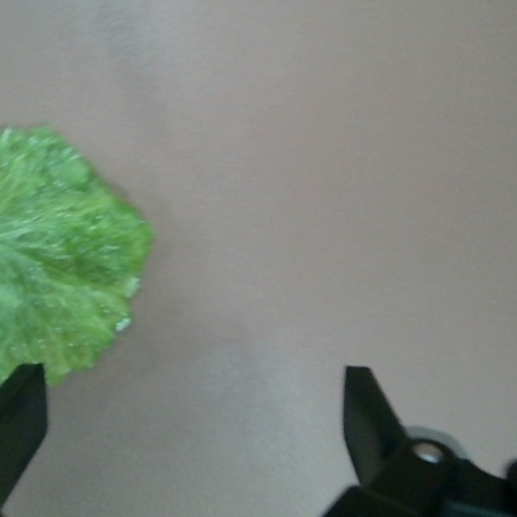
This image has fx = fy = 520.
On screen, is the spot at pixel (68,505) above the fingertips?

no

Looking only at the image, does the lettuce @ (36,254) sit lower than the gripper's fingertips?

no

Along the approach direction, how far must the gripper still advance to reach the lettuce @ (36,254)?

3.8 inches

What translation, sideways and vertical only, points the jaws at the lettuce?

left 3.3 inches, up 1.1 inches

